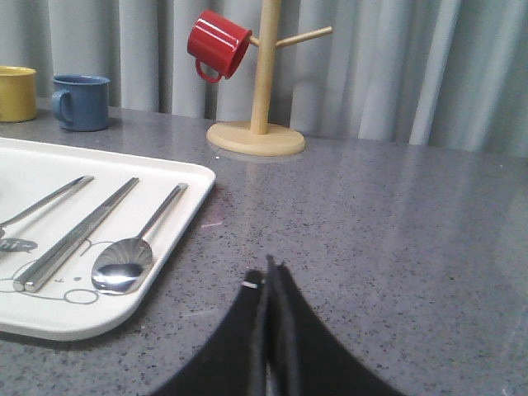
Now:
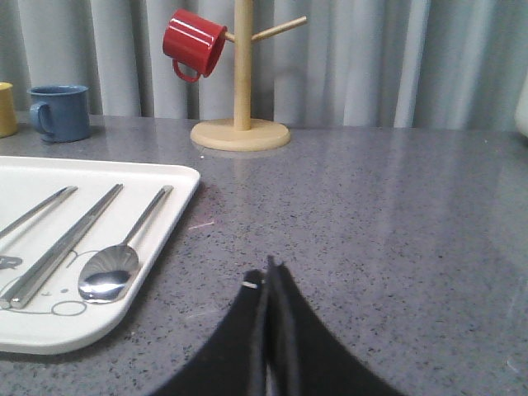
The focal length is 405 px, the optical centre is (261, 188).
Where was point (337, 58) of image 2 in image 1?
[359, 70]
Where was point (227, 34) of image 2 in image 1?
[251, 38]
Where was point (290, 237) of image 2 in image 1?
[302, 245]
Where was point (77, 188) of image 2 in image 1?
[93, 178]
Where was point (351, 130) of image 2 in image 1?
[367, 144]
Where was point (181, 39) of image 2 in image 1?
[206, 39]
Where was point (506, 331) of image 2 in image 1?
[515, 359]
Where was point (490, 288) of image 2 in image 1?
[500, 314]
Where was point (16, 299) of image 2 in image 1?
[30, 283]
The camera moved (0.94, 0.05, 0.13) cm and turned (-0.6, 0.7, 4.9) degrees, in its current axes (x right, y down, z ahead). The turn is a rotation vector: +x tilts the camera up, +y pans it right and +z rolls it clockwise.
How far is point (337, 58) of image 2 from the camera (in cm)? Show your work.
Same point in image 1: (359, 70)
Lens distortion: small
Corrected for the turn = (359, 70) rotated by (0.6, -0.7, -4.9) degrees = (343, 58)
Disparity in x = 343 − 337 = 6 px, too small to triangulate
Estimated depth ≈ 66.5 cm
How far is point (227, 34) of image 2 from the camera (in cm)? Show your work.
Same point in image 1: (251, 38)
Lens distortion: small
Corrected for the turn = (251, 38) rotated by (0.6, -0.7, -4.9) degrees = (233, 35)
Disparity in x = 233 − 227 = 6 px, too small to triangulate
Estimated depth ≈ 56.0 cm
